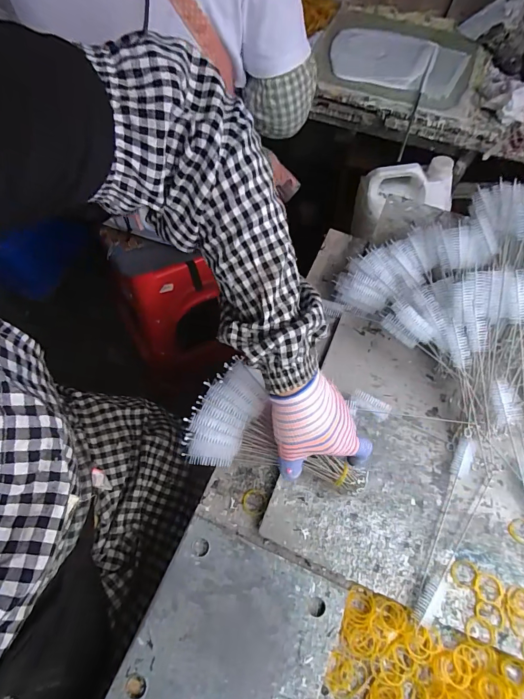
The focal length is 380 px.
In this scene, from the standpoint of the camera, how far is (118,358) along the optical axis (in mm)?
1472

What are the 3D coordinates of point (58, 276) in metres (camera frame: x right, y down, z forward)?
(-0.948, -0.326, 1.724)

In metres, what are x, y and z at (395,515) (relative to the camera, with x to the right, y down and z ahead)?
(0.152, 0.196, 0.438)

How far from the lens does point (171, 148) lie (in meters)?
0.279

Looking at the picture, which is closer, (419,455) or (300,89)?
(419,455)

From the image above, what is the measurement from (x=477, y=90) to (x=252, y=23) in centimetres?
55.3

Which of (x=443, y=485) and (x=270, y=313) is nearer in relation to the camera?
(x=270, y=313)

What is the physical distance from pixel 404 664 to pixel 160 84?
1.803 ft

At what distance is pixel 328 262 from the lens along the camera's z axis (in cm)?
63.4

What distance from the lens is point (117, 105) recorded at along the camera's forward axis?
24.6 centimetres

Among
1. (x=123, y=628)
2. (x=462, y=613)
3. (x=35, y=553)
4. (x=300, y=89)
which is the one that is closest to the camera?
(x=35, y=553)

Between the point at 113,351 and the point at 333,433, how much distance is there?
4.230 feet

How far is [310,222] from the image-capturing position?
1.518 meters

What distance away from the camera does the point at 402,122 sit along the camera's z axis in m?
0.800

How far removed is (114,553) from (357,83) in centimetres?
95.2

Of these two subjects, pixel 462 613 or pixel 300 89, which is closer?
pixel 462 613

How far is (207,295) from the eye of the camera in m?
0.934

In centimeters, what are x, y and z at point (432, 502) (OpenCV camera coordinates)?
(19.9, 18.3, 44.9)

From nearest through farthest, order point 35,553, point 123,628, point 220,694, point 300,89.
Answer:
1. point 35,553
2. point 220,694
3. point 123,628
4. point 300,89

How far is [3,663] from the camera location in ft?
1.167

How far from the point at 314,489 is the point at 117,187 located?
0.371 meters

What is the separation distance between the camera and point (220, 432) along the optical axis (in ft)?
1.317

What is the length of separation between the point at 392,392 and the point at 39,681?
1.730ft
